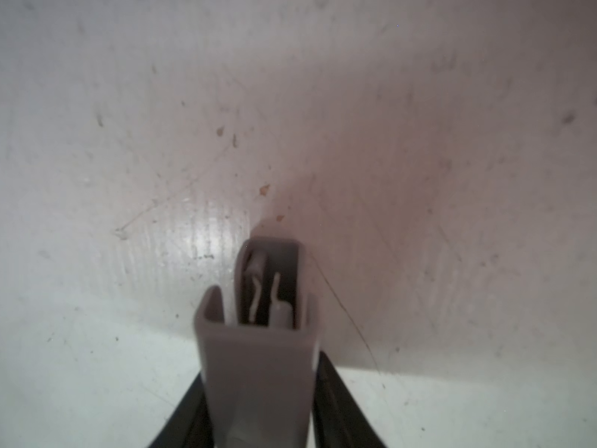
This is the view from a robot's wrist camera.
**Question:** how far is the spot at 56,29 from the spot at 104,36 in real life
Give it in centimeters.
**Answer:** Approximately 1.4 cm.

**Question:** How far back from the lens is the spot at 104,36 (centimeters)?
**Answer:** It's 6.3 cm away.

**Question:** Compute the norm of the vector from the spot at 381,235 to the spot at 234,182. Give it in centimeters.
**Answer:** About 4.8 cm.

**Question:** The spot at 305,48 is how far from the camera (centimeters)?
**Answer:** About 6.4 cm.

**Question:** Tell me how far into the scene the spot at 225,127 sits, measured from the camera. Give it in centimeters.
**Answer:** Maybe 7.1 cm.

**Question:** Along the viewing direction, how far away is the spot at 259,240 (centimeters)?
**Answer:** 8.1 cm, roughly.

